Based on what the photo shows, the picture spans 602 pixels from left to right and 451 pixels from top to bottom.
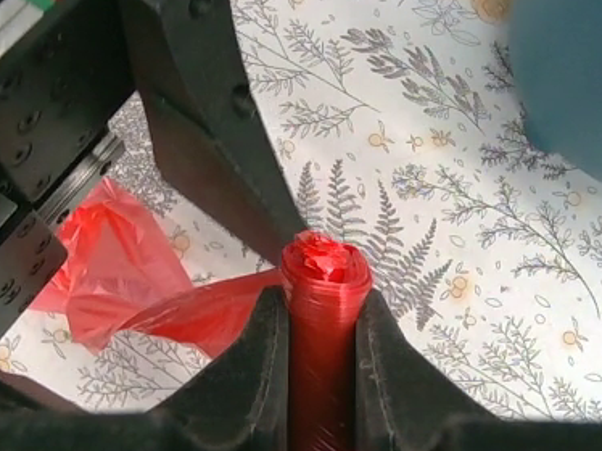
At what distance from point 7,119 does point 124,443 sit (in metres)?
0.107

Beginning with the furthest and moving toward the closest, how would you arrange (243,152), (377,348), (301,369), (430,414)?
(243,152)
(301,369)
(377,348)
(430,414)

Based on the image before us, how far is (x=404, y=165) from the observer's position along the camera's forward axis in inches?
15.97

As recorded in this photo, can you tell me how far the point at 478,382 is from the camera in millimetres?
394

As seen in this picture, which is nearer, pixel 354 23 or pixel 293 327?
pixel 293 327

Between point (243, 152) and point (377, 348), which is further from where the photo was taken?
point (243, 152)

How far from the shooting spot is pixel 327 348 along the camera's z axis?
12.2 cm

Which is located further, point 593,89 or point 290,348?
point 593,89

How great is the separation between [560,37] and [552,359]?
20.2 centimetres

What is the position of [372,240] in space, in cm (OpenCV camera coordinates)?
(4.6, 1.0, 40.2)

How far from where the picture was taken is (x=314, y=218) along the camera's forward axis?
1.323ft

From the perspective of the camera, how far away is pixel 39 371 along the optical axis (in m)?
0.397

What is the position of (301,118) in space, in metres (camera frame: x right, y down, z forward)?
(0.001, -0.069, 0.409)

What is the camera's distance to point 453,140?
407 millimetres

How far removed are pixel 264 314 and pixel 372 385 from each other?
0.039m

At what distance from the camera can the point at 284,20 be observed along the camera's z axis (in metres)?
0.415

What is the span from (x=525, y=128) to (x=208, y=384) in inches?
14.09

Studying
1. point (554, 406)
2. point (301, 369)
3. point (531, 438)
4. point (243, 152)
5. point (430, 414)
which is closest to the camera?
point (531, 438)

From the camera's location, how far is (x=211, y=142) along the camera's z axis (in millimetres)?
156

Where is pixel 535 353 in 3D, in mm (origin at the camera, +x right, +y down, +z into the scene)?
(149, 81, 395)

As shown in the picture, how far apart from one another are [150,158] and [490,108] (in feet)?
0.728

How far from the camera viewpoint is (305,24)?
0.414 metres
